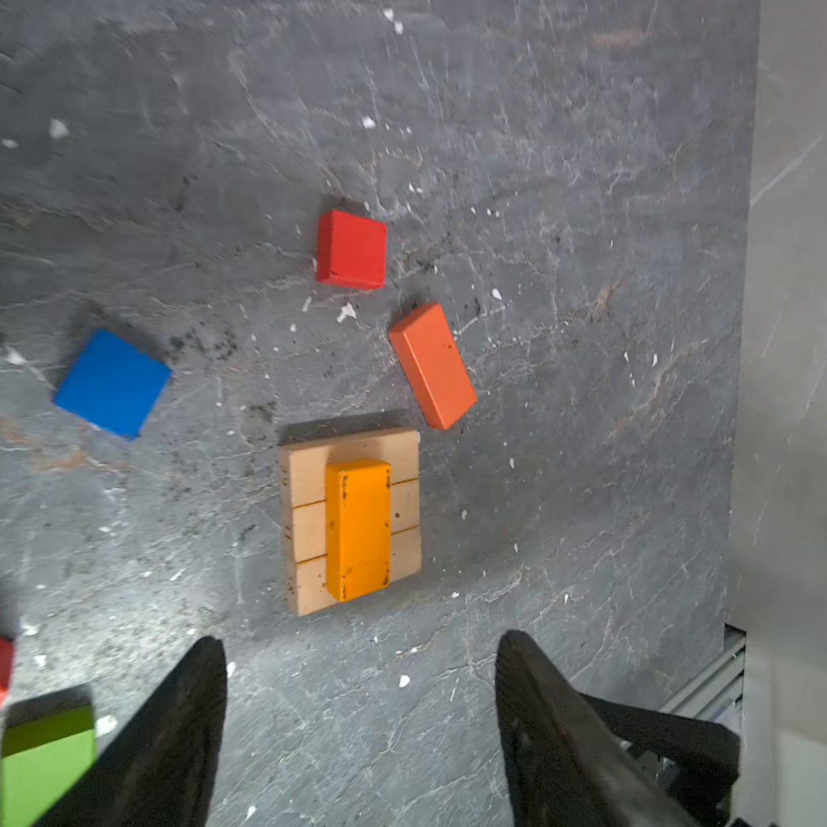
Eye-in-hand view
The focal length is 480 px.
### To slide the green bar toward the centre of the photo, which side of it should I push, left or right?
left

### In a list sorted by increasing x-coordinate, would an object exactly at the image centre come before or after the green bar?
after

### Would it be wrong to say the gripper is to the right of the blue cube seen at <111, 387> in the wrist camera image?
no

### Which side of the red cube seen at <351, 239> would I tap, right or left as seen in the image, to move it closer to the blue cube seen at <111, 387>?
right

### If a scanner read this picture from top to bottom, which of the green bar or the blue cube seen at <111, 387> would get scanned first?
the blue cube

